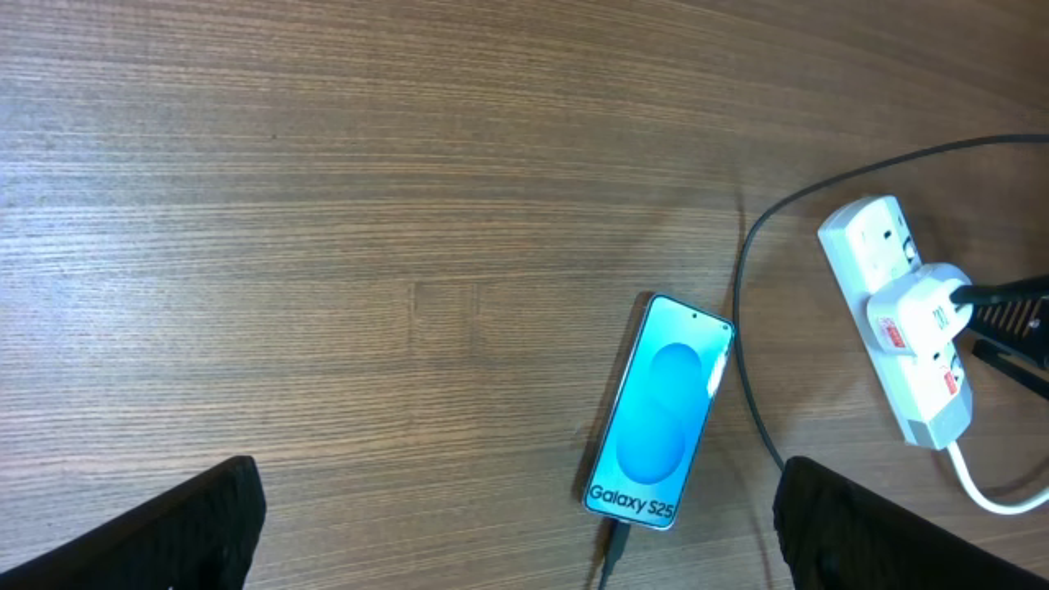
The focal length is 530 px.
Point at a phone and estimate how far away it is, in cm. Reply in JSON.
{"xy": [682, 341], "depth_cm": 35.1}
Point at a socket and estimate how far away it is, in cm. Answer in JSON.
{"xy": [864, 235], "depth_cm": 37.5}
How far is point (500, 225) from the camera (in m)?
0.319
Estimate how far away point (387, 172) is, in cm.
29.7
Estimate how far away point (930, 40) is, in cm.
42.7
